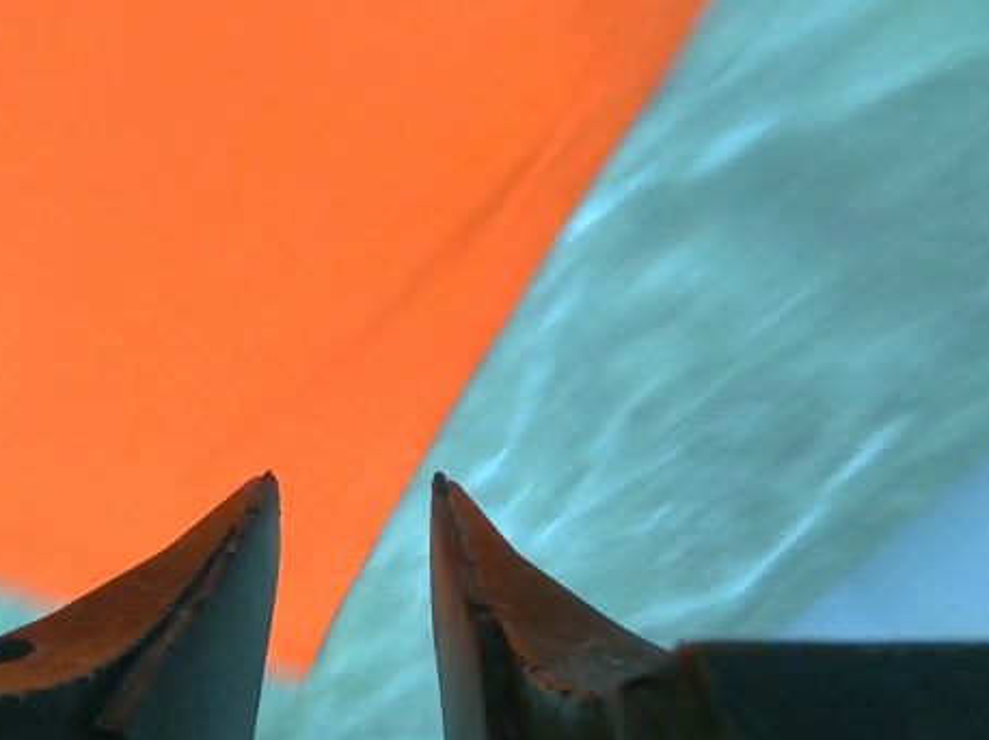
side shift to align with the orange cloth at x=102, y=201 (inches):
3.2 to the left
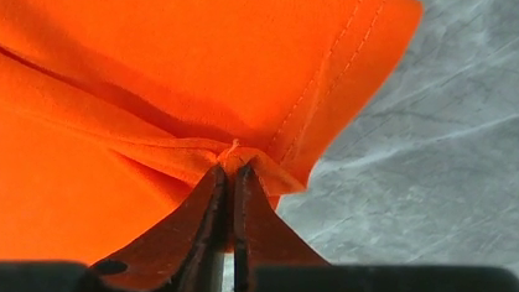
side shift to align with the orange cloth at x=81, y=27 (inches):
1.9 to the left
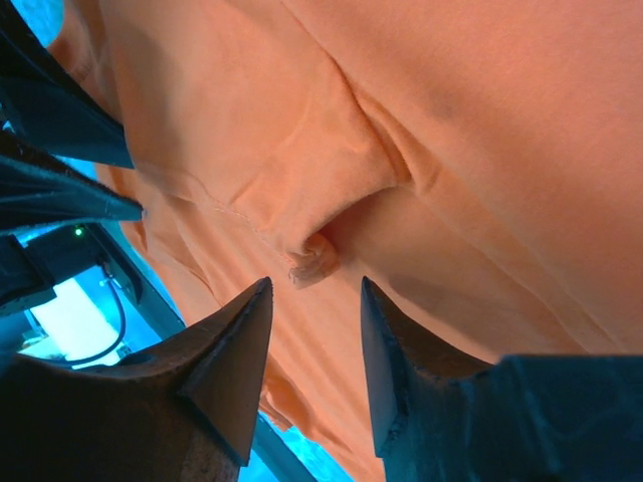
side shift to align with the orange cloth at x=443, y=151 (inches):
1.5 to the right
